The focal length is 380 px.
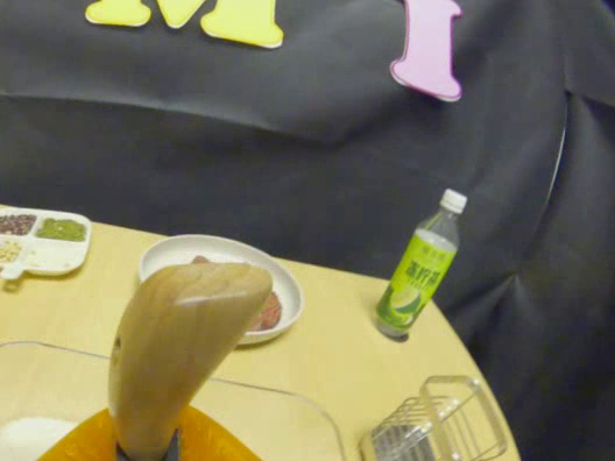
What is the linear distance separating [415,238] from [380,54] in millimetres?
445

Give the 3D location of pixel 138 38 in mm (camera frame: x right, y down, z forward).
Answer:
(-249, -389, 526)

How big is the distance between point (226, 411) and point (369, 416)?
0.507ft

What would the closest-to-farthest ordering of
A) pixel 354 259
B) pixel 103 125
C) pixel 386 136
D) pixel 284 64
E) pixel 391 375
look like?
pixel 391 375 < pixel 103 125 < pixel 284 64 < pixel 386 136 < pixel 354 259

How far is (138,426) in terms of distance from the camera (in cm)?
8.3

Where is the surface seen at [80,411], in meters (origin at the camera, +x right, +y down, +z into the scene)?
(-0.161, 0.162, 0.216)

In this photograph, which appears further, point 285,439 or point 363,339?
point 363,339

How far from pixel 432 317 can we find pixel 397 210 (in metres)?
0.30

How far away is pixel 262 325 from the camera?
397 millimetres

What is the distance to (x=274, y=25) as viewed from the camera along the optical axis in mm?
602

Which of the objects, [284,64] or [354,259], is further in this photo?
[354,259]

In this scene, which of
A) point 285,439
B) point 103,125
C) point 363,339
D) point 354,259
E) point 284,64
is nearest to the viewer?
point 285,439

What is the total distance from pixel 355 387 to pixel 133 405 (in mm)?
342

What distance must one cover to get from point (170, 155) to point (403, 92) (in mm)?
499

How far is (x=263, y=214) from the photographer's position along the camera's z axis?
72.8 centimetres

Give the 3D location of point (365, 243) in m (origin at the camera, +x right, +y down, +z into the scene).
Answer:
(0.130, 0.030, 0.822)

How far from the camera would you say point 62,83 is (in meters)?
0.50

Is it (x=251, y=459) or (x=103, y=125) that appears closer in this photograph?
(x=251, y=459)

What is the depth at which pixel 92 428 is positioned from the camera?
95mm

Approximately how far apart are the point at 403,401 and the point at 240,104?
57.6 centimetres

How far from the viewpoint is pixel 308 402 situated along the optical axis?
13.01 inches

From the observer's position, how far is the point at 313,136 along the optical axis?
2.293 feet

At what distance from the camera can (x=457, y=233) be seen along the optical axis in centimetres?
47.6
